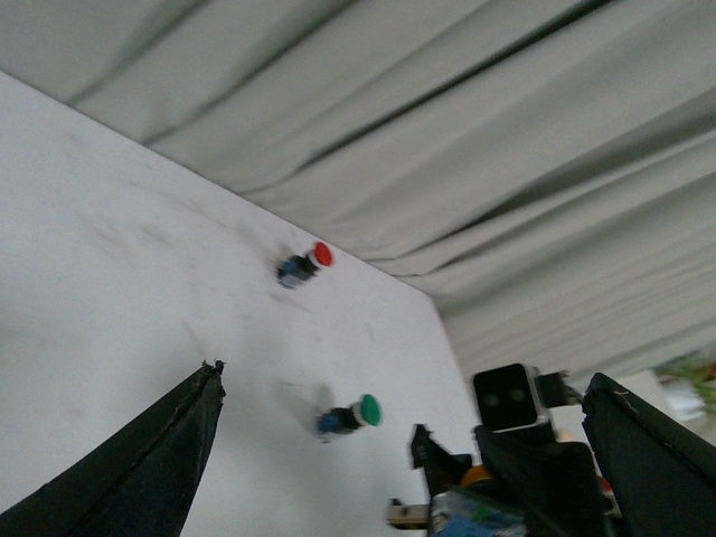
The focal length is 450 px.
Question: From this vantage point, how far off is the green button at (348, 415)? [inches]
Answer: The camera is 20.4 inches from the green button at (348, 415).

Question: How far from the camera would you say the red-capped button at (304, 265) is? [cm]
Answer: 59.6 centimeters, roughly.

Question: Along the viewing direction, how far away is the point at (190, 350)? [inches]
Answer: I'd estimate 16.9 inches.

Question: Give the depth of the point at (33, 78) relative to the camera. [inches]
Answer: About 16.1 inches.

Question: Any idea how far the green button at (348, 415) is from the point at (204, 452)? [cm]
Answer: I get 44.3 centimeters.

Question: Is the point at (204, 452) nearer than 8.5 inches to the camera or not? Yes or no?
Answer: yes

